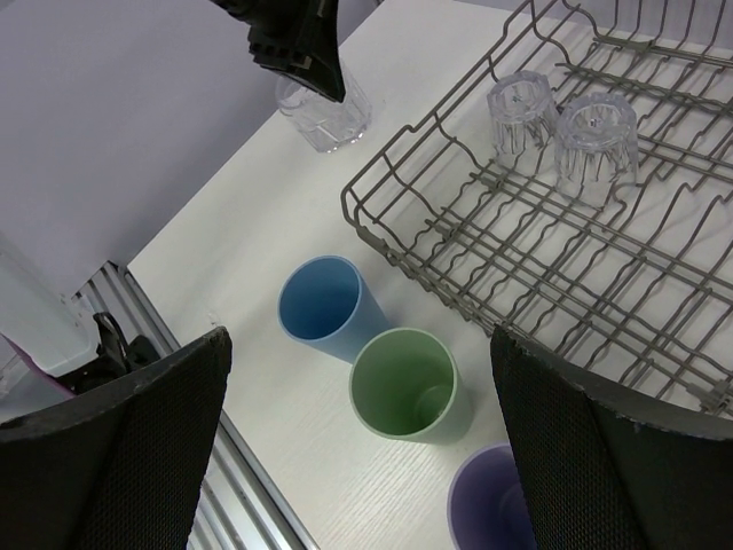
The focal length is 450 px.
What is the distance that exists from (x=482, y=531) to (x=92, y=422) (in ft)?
1.067

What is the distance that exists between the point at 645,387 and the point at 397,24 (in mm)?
690

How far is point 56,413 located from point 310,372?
452 millimetres

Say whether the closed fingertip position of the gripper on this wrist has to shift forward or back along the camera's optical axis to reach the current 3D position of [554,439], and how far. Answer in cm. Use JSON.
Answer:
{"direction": "back", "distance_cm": 5.0}

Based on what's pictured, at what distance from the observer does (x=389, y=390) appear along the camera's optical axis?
404 millimetres

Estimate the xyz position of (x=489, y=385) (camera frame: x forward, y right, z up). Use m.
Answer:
(0.437, 0.123, -0.107)

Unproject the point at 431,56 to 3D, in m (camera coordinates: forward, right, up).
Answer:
(0.700, 0.105, 0.345)

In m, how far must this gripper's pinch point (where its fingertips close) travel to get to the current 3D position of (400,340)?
0.228

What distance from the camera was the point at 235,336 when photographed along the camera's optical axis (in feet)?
1.959

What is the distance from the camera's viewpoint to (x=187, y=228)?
2.446 ft

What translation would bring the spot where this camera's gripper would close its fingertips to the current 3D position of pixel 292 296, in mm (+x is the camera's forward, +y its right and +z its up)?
(288, -68, 1)

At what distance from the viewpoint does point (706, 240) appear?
41.8 centimetres

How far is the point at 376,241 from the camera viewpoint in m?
0.537

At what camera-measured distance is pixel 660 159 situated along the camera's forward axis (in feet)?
1.549

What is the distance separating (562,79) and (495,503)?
0.509m

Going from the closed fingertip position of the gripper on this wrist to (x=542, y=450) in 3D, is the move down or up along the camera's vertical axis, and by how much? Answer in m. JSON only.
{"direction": "down", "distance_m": 0.021}

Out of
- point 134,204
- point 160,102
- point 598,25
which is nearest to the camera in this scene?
point 598,25

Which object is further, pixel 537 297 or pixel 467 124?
pixel 467 124

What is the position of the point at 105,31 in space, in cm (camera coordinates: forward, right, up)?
(62.8, -36.6, 34.7)

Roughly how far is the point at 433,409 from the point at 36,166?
66.1 centimetres

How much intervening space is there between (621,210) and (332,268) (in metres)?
0.305

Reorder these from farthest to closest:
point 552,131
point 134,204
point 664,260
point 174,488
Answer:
point 134,204 > point 552,131 > point 664,260 > point 174,488

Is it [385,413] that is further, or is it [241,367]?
[241,367]

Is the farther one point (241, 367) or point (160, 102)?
point (160, 102)

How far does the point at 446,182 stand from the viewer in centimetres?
57.3

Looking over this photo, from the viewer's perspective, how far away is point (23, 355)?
0.460 meters

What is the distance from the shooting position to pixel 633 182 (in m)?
0.470
